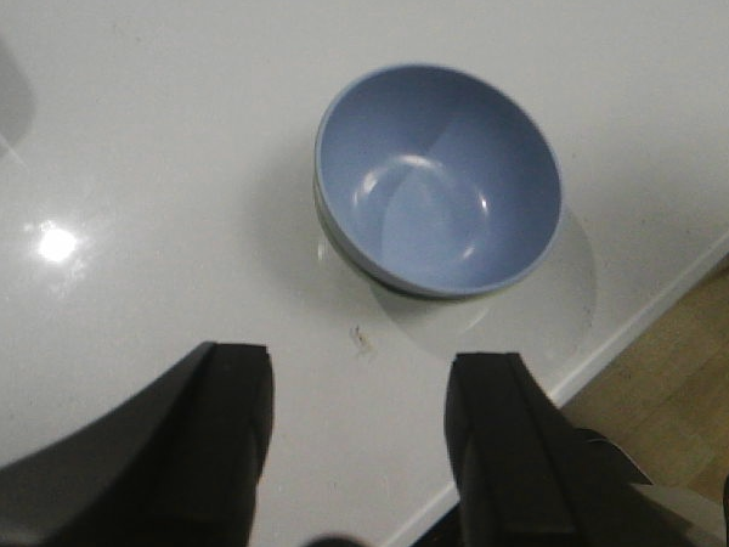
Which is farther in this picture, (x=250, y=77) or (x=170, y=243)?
(x=250, y=77)

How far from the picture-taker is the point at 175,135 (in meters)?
0.382

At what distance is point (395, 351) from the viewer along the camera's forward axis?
0.348 meters

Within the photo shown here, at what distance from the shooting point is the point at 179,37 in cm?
40.5

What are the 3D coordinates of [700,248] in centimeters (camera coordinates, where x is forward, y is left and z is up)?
(37.7, -21.2, 1.6)

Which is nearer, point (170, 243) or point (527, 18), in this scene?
point (170, 243)

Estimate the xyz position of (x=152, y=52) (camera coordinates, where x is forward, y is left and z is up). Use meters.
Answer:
(0.400, 0.143, 0.149)

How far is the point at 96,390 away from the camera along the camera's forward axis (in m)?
0.333

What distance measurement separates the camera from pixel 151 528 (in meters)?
0.078

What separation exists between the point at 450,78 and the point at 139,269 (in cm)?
21.2

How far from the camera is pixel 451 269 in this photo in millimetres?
341

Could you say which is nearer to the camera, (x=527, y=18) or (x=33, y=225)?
(x=33, y=225)

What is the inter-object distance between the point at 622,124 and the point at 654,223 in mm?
72

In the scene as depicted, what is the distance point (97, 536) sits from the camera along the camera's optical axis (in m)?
0.068

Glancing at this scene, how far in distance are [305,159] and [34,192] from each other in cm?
16.5

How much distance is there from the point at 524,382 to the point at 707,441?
122.1 centimetres

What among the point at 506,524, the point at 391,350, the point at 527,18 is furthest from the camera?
the point at 527,18

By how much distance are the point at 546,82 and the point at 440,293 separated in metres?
0.211

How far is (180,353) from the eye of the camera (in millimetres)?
341

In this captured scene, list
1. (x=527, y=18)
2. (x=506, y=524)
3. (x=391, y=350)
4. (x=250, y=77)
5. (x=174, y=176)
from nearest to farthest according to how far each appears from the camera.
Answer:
(x=506, y=524), (x=391, y=350), (x=174, y=176), (x=250, y=77), (x=527, y=18)

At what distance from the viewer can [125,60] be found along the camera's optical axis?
0.398m

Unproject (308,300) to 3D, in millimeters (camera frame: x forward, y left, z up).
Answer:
(354, 34, -16)
